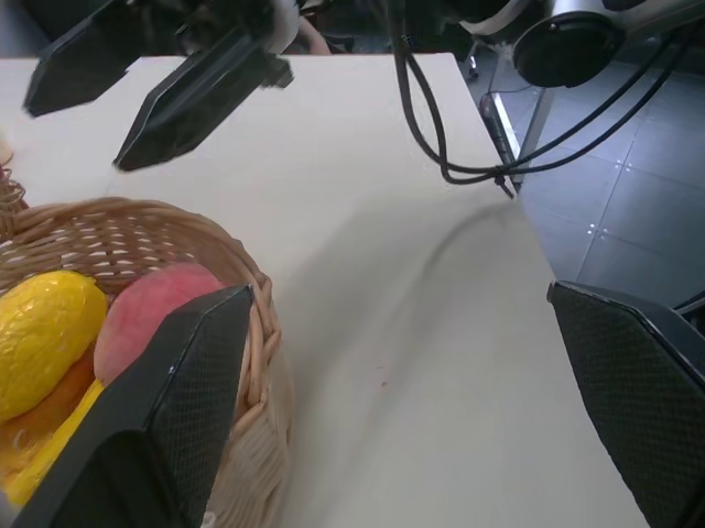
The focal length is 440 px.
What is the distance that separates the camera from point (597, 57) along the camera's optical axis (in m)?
0.27

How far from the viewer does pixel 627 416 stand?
73 millimetres

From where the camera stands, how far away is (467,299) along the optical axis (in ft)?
1.02

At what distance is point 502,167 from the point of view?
40.2cm

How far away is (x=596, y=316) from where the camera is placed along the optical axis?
83 millimetres

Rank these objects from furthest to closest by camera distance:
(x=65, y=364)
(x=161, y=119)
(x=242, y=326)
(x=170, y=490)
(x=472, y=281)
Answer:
(x=472, y=281) → (x=65, y=364) → (x=161, y=119) → (x=242, y=326) → (x=170, y=490)

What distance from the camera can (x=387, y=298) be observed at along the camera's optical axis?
1.029 feet

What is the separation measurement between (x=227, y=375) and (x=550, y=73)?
291 millimetres

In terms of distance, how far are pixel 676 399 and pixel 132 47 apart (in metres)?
0.21

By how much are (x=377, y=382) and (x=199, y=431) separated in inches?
8.19

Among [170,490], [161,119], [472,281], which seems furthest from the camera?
[472,281]

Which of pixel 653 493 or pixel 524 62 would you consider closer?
pixel 653 493

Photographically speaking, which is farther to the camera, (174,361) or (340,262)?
(340,262)

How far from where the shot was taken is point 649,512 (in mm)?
68

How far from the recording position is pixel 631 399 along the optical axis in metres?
0.07

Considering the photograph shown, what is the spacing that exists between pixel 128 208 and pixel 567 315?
0.782 ft

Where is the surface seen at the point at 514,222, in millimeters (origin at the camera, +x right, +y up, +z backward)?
(138, 37, -367)

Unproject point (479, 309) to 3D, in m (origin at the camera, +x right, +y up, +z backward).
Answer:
(0.090, -0.031, -0.306)

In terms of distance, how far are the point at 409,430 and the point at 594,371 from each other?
0.588 ft

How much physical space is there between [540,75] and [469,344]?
18.3 cm

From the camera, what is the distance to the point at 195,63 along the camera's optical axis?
0.508ft

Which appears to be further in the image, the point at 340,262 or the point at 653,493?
the point at 340,262

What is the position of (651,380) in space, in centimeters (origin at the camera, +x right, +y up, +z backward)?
(4.7, -1.8, -6.8)
